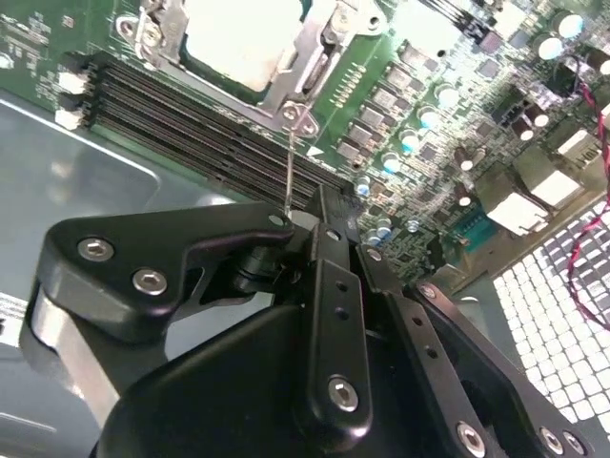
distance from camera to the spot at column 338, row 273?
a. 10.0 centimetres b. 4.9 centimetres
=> a
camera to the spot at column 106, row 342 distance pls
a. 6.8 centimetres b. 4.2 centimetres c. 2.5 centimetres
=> a
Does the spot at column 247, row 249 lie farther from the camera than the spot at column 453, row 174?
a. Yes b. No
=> b
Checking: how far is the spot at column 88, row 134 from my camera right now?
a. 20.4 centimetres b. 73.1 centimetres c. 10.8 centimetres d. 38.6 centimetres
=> a
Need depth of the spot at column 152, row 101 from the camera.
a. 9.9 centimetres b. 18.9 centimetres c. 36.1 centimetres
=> b
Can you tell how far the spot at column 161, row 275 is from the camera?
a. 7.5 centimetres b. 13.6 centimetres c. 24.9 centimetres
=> a
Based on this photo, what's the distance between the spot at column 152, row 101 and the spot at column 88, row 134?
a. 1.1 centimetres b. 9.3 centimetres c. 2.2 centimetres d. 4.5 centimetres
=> d
